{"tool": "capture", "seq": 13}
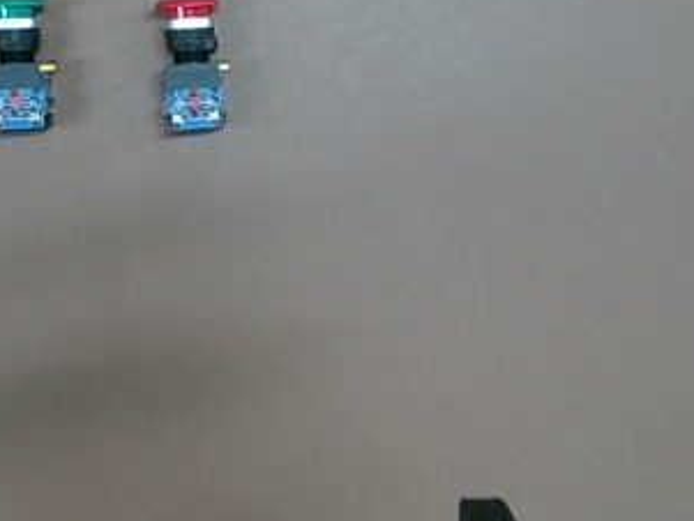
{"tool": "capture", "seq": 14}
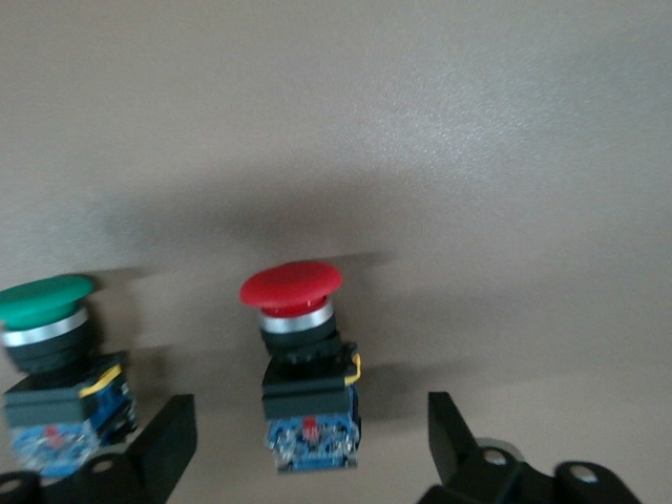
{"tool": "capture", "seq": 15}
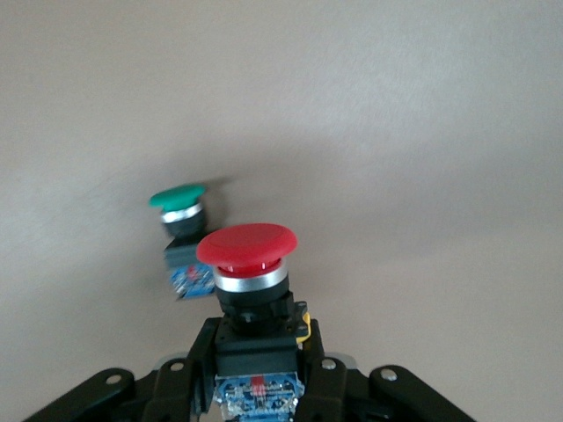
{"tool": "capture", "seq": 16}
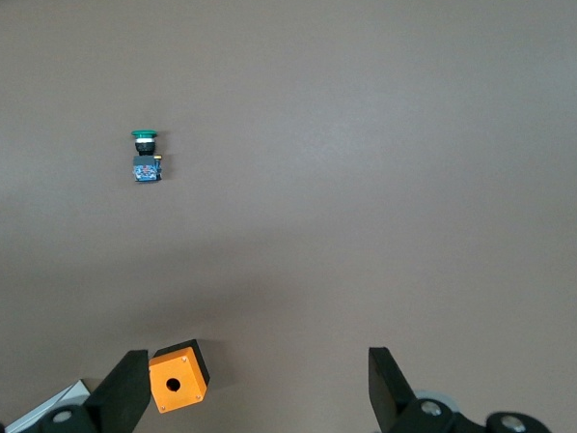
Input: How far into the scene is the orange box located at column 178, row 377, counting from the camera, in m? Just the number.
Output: 0.568
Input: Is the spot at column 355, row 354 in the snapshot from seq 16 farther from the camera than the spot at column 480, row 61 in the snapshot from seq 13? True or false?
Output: True
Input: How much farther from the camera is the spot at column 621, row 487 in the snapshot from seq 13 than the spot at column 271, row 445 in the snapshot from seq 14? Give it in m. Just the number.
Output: 0.453
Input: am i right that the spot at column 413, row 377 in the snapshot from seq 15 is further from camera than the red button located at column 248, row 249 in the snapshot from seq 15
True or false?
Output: False
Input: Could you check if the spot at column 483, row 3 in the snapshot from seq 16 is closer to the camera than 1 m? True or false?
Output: True
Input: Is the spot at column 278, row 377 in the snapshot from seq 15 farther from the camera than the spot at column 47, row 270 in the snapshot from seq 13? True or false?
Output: False
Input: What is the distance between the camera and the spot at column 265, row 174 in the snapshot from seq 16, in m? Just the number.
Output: 0.602
